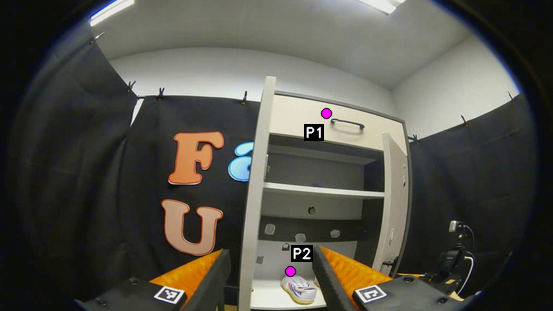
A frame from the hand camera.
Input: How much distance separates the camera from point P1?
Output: Approximately 495 millimetres
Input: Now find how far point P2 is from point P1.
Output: Approximately 738 millimetres
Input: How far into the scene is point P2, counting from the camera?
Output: Approximately 625 millimetres
